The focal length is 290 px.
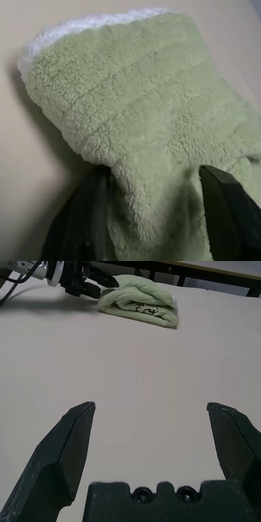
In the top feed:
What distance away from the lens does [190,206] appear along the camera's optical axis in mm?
123

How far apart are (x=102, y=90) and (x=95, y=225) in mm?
53

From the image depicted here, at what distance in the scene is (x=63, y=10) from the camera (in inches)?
6.46

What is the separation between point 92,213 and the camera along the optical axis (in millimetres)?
83

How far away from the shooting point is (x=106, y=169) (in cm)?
11.0

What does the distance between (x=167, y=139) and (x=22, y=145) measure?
60 millimetres

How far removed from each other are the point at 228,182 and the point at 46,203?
6.8cm

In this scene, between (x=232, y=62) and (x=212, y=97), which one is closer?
(x=212, y=97)

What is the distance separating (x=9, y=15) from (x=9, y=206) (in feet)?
0.286

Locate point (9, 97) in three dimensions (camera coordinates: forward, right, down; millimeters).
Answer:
(114, -48, -13)

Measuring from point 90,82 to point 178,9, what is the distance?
0.243m

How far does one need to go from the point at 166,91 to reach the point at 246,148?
0.053 metres

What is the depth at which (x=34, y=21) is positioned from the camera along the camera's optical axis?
0.469ft

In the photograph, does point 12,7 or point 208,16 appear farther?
point 208,16

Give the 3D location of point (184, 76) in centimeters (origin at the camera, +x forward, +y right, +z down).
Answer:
(15.1, 2.8, -2.8)

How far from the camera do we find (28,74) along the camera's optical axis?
106 millimetres

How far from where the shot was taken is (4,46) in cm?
12.3

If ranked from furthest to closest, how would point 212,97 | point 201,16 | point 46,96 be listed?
point 201,16 → point 212,97 → point 46,96

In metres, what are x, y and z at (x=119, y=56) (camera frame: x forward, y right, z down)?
(0.127, -0.005, -0.032)

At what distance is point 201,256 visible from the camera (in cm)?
12.1

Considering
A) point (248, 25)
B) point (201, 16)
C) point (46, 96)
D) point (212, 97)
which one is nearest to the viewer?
point (46, 96)

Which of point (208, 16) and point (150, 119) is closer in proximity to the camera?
point (150, 119)

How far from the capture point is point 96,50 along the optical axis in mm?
121
